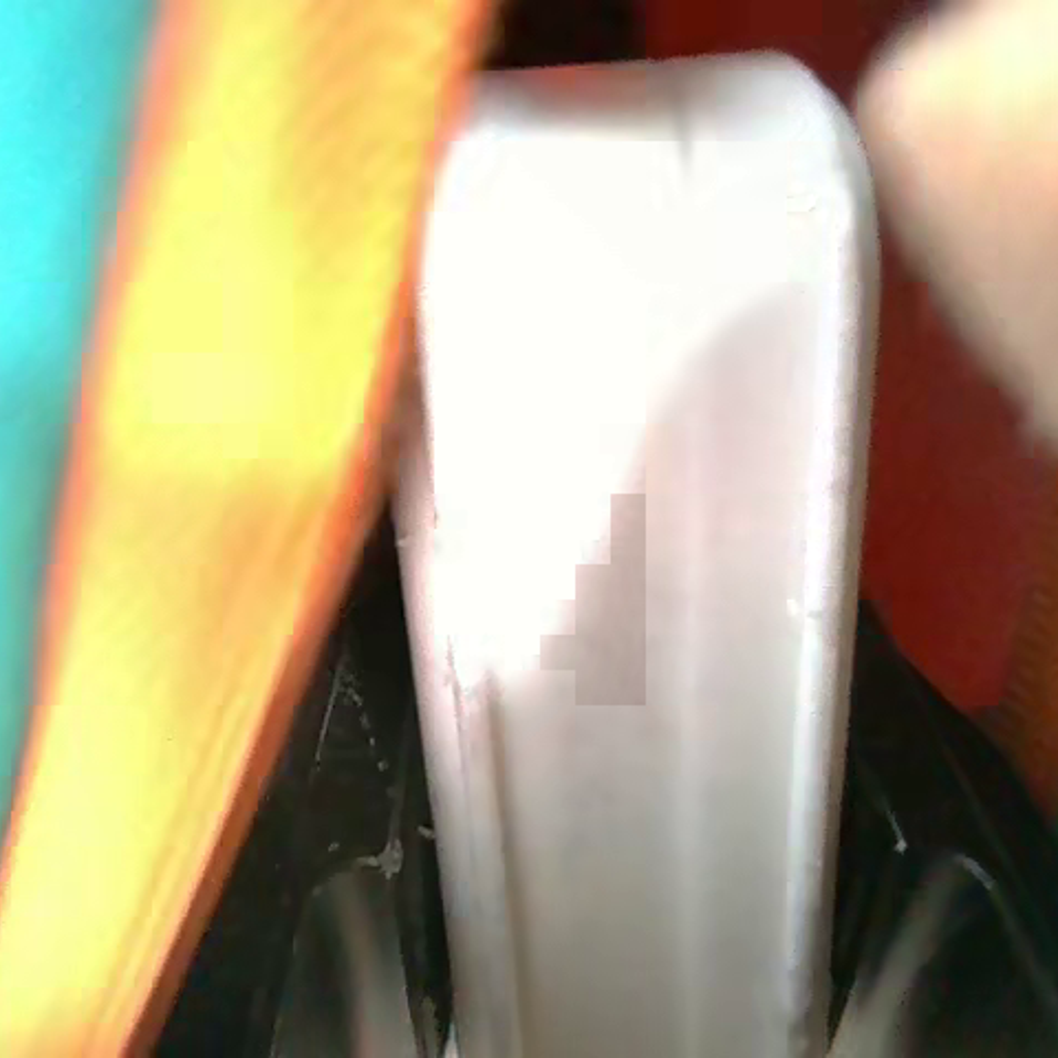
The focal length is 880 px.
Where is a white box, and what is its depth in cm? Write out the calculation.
Position in the image: (649, 552)
Edges: (399, 546), (855, 570)
Size in the image = √((855 − 399)² + (570 − 546)²) = 457 px
Physical size ≈ 3.1 cm
Depth = focal length × physical size / size in the image = 880 × 3.1 / 457 = 6.0 cm
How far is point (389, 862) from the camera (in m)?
0.058
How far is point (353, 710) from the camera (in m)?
0.066
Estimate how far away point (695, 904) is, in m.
0.064
